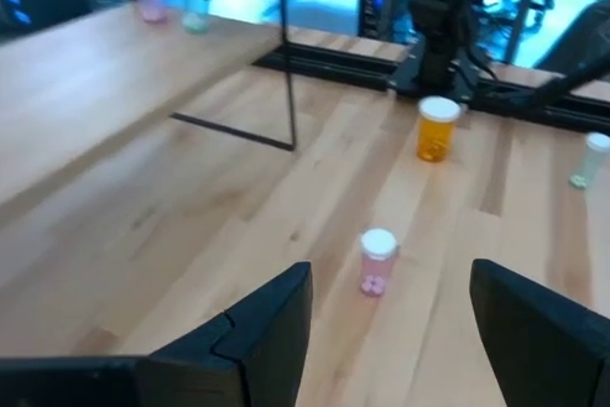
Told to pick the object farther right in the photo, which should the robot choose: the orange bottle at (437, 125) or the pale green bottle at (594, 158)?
The pale green bottle
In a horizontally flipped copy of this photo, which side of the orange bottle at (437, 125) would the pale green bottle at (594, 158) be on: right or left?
Left
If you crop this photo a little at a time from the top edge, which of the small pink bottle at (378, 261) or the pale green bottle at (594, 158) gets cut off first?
The pale green bottle
